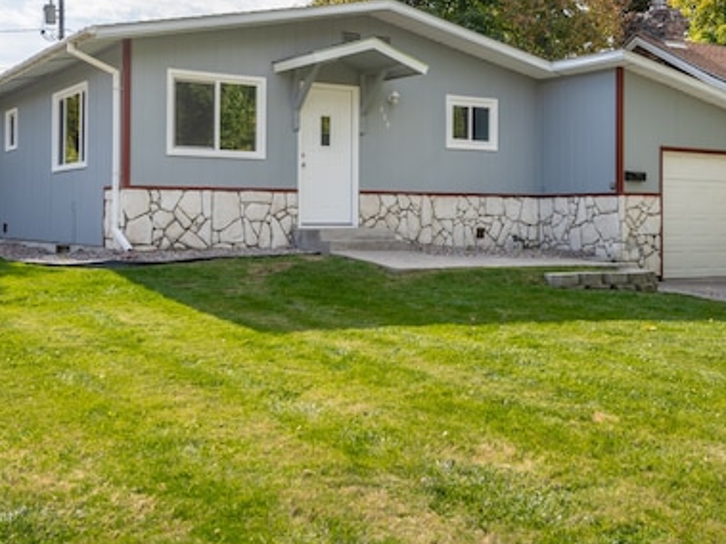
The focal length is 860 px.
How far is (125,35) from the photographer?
10273 mm

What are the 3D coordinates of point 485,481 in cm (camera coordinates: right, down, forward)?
(47, 80, 332)

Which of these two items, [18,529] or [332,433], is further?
[332,433]

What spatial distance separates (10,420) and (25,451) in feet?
1.56

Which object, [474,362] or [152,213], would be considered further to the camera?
[152,213]

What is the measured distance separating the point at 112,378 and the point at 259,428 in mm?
1262

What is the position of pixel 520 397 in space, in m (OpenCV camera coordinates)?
(0.81, 0.64, 4.43)

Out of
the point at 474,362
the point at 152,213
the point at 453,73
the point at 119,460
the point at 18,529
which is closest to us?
the point at 18,529

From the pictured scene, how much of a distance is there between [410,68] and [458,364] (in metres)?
7.06

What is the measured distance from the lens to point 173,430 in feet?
12.7

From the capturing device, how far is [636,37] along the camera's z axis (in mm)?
20514

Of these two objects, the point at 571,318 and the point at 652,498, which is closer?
the point at 652,498

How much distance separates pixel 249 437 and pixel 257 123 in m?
8.18

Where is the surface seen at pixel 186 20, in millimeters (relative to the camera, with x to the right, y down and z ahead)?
(-2166, -3103, 10502)

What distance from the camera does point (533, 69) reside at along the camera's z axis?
1306 cm

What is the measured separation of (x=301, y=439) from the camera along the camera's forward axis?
3.74 m

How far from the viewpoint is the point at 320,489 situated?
3.24 metres

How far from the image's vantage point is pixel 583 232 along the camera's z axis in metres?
12.6

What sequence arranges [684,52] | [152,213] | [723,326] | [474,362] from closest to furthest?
1. [474,362]
2. [723,326]
3. [152,213]
4. [684,52]

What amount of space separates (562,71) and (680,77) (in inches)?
68.7

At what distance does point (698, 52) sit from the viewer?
809 inches

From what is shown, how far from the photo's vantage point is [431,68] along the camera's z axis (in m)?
12.7

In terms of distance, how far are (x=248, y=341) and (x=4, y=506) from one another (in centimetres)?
275
